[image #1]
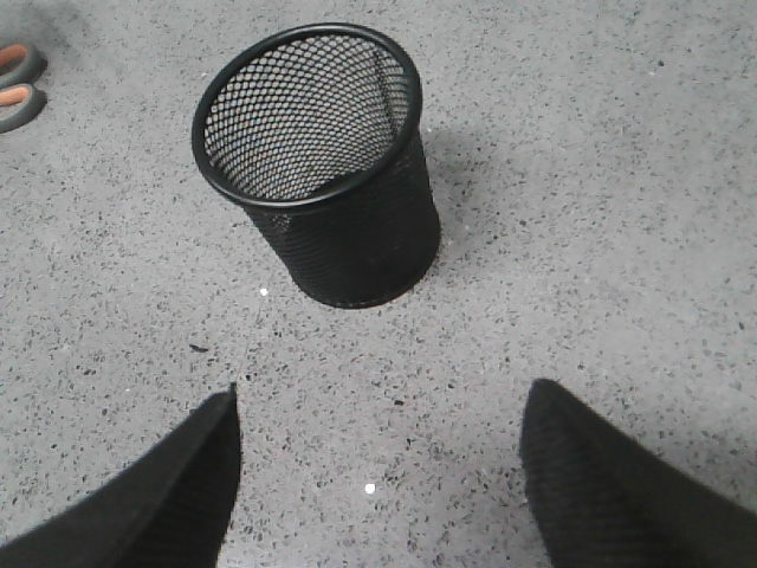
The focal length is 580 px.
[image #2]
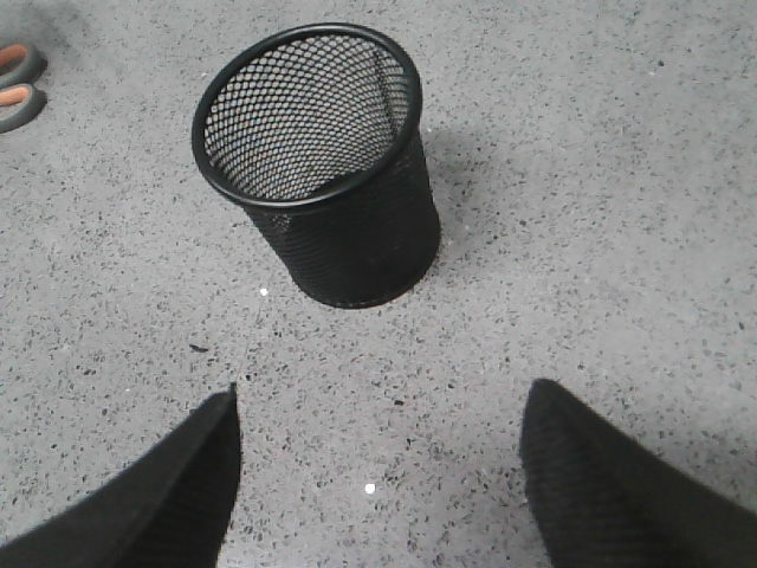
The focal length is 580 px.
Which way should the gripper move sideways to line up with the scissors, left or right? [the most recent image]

Left

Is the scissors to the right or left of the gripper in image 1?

Left

